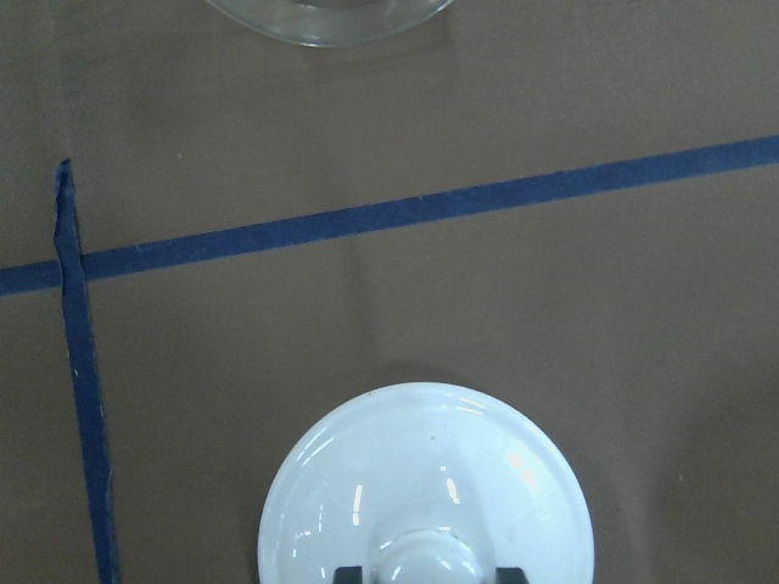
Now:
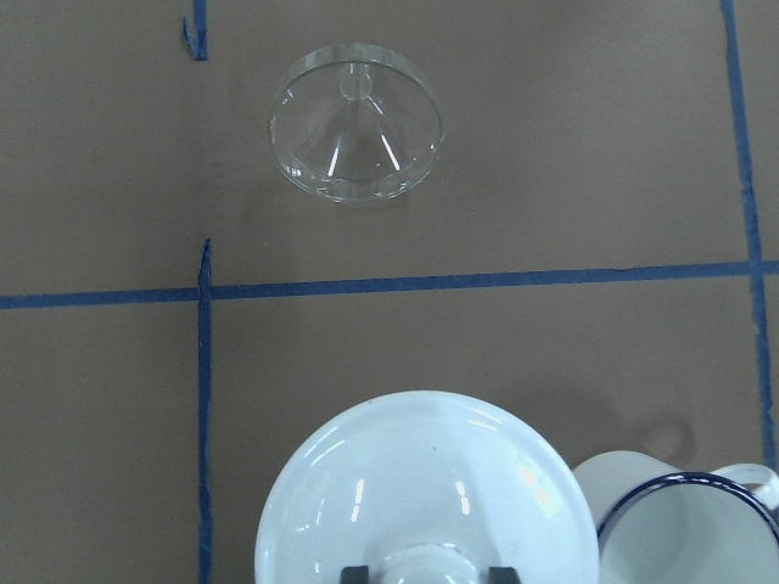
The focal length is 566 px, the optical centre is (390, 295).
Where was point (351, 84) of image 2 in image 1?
out of view
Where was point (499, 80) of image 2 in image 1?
out of view
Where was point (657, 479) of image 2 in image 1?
out of view
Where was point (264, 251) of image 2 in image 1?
[179, 170]
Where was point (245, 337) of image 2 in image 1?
[162, 348]
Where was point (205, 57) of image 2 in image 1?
out of view
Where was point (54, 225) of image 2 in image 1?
out of view
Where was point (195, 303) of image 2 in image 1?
[55, 292]
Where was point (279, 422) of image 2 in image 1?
[252, 511]
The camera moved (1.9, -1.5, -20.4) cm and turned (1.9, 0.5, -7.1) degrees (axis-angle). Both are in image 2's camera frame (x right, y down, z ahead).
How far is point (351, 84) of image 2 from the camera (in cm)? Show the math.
In image 1: out of view, so can't triangulate
Estimated depth ≈ 41.7 cm
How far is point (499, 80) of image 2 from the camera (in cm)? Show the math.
In image 1: out of view, so can't triangulate
Estimated depth ≈ 41.7 cm
